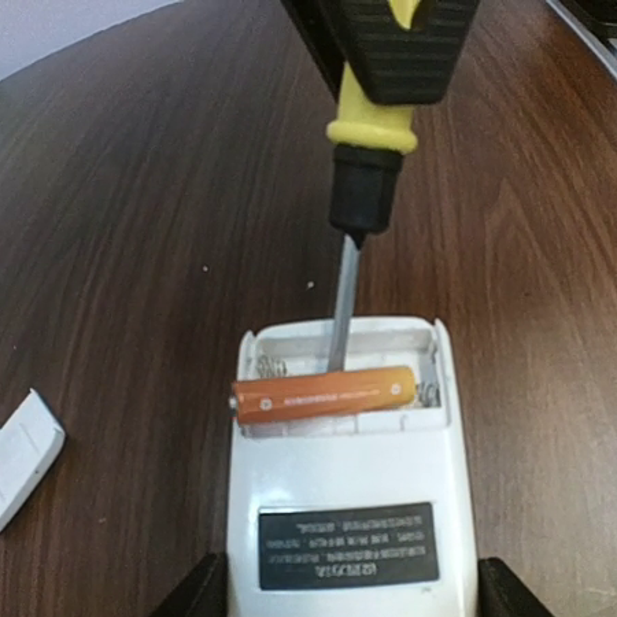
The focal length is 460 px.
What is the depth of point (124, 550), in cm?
11.2
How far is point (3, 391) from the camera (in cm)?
15.0
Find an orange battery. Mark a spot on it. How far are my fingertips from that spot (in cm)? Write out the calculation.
Where the fingertips would meet: at (354, 580), depth ≈ 9.3 cm
Orange battery: at (347, 391), depth ≈ 10.3 cm
Forward = object depth − fingertip depth = 10.3 − 9.3 = 1.0 cm
Right of the fingertips ≈ -0.1 cm
Down from the fingertips ≈ -4.2 cm
Distance = √(forward² + right² + down²) = √(1.0² + (-0.1)² + (-4.2)²) = 4.3 cm
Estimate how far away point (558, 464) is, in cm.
10.7
